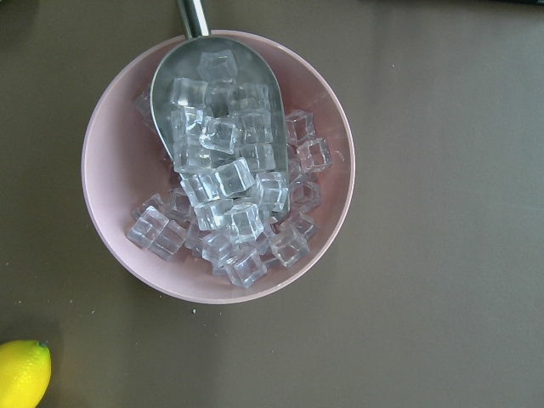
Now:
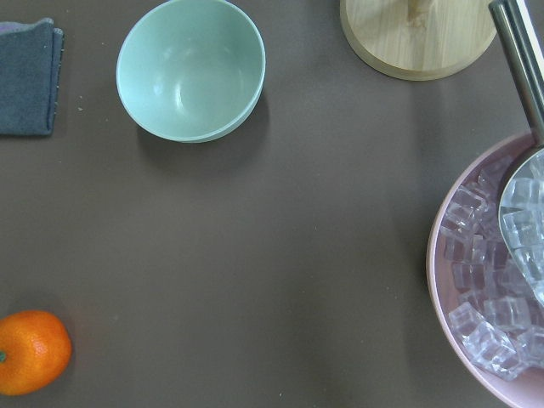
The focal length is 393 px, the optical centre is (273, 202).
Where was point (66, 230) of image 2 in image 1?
out of view
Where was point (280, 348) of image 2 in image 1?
[13, 224]
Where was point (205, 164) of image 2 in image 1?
out of view
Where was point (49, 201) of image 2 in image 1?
out of view
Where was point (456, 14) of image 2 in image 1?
out of view
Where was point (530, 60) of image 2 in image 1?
out of view
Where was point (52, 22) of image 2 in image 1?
out of view
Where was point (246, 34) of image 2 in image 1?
out of view
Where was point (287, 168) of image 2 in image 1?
[47, 57]
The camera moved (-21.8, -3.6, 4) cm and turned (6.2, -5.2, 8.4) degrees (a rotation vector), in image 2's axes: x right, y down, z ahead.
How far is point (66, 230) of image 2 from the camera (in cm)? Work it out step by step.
Match in image 1: out of view, so can't triangulate
Depth ≈ 40.1 cm
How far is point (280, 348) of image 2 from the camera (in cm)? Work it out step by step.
Match in image 1: (13, 224)
Lens distortion: small
With the camera's turn undone = (13, 224) rotated by (-6.2, 5.2, -8.4) degrees = (66, 299)
Shift in x = 66 - 280 = -214 px
Pixels from centre = 66 - 273 = -207 px
Depth = (focal length × move right - pixels from centre × move ahead) / shift = (393 × (-21.8) - (-207) × 4) / (-214) = (-8567.4 - (-828)) / (-214) = -7739.4 / (-214) = 36.2 cm
